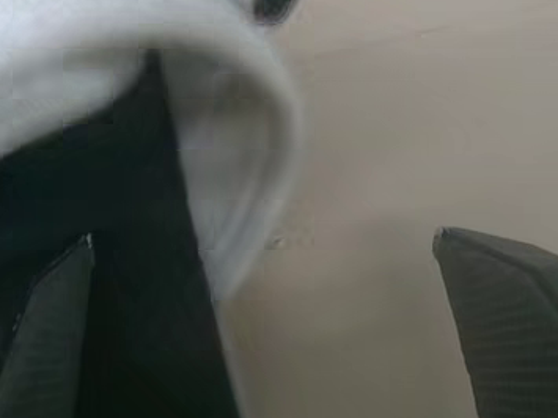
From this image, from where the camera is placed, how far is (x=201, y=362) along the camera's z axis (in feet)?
0.310

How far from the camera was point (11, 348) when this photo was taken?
0.064 meters

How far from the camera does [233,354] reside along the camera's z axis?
10.1cm

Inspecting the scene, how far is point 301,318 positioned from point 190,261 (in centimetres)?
2.2

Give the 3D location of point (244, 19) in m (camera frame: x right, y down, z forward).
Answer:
(-0.004, -0.024, 0.079)

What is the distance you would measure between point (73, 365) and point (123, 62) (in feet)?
0.142

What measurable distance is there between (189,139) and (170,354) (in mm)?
35

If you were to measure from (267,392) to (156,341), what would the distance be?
2.0cm

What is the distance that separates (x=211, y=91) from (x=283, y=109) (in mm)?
16

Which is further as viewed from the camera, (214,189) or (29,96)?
(214,189)

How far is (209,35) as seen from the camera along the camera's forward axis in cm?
7.3

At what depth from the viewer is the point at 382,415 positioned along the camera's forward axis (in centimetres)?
9.7

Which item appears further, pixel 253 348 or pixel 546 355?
pixel 253 348

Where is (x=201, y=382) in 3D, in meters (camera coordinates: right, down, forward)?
(-0.012, 0.026, 0.093)

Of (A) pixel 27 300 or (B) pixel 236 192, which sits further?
(B) pixel 236 192

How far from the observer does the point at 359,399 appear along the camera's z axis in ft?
0.323

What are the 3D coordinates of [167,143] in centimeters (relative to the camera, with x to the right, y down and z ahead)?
(-1.9, -1.1, 10.3)

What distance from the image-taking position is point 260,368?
0.100 m

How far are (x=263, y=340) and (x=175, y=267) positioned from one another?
19mm

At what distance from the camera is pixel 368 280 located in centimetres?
11.2

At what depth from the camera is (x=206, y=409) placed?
9.1 cm
